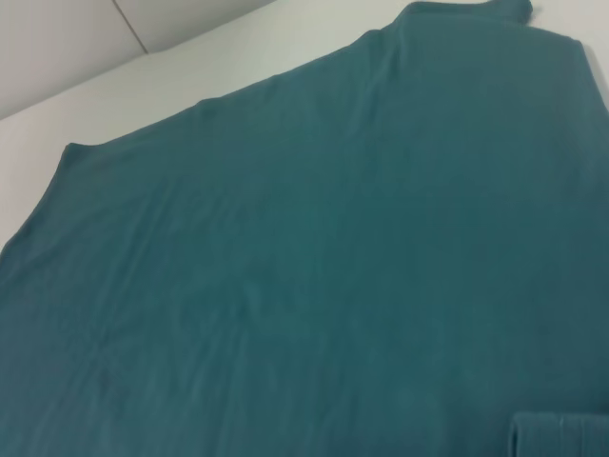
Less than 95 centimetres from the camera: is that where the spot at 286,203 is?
yes
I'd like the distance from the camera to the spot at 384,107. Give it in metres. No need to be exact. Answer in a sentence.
Relative to the camera, the spot at 384,107 sits at a depth of 0.46 metres.
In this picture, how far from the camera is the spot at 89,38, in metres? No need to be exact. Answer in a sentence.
The estimated depth of the spot at 89,38 from the camera is 0.87 metres.
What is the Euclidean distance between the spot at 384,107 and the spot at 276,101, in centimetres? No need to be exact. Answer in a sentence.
A string stretched from the spot at 384,107 to the spot at 276,101 would measure 14 centimetres.
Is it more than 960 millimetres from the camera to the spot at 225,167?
no
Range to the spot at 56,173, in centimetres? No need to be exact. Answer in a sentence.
From the lens, the spot at 56,173 is about 66 centimetres away.
